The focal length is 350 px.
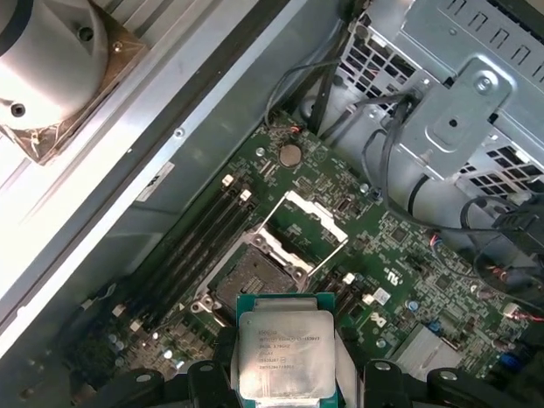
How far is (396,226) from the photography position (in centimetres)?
31.8

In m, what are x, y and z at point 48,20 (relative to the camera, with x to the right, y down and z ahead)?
(-0.177, -0.145, 0.271)

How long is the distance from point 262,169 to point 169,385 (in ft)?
0.761

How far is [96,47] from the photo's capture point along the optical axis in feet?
1.047

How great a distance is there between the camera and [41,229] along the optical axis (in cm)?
34.0

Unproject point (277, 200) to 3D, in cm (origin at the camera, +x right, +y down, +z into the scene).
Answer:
(0.5, -0.3, 31.8)

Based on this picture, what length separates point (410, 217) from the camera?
31.2 centimetres

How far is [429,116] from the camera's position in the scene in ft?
0.791

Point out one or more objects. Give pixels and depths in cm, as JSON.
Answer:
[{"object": "cpu cover", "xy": [305, 223], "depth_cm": 31.7}]

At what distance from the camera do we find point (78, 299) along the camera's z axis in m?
0.250

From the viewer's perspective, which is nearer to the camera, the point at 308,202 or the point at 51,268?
the point at 51,268

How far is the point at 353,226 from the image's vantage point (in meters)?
0.317

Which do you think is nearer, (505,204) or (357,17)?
(357,17)

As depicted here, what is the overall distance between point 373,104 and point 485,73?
10.3 centimetres

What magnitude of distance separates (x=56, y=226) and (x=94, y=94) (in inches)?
5.37

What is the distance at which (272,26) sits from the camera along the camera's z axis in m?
0.174

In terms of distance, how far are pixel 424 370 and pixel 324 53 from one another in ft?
0.973

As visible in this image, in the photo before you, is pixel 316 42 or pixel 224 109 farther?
pixel 316 42
